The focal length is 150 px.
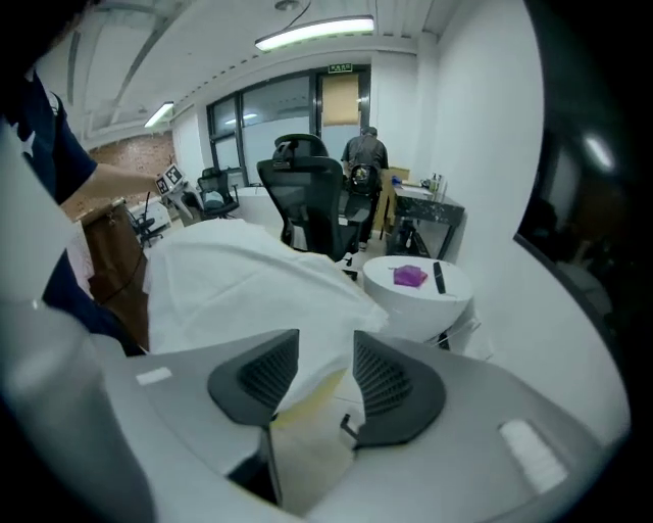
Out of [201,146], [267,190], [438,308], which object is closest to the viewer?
[438,308]

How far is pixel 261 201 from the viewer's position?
227.1cm

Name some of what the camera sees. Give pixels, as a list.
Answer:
- cloth (236, 271)

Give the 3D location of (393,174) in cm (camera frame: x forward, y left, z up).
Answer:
(185.3, -89.3, 111.6)

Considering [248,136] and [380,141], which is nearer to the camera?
[380,141]

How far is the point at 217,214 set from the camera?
1.94 m

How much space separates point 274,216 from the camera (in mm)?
2366

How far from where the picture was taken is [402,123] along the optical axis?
151.1 cm

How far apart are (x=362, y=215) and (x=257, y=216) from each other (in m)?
2.04

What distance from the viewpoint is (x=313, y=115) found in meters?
1.98

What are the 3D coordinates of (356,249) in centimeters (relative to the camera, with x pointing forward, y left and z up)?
(111.6, -21.4, 4.8)

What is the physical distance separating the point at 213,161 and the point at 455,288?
182.90 inches

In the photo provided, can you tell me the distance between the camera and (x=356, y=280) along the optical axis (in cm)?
146.0

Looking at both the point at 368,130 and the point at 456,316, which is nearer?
the point at 456,316

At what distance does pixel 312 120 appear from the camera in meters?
2.03

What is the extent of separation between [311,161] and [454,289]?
0.94 metres

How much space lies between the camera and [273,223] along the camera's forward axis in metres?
2.44

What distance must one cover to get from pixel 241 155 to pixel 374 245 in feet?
10.45
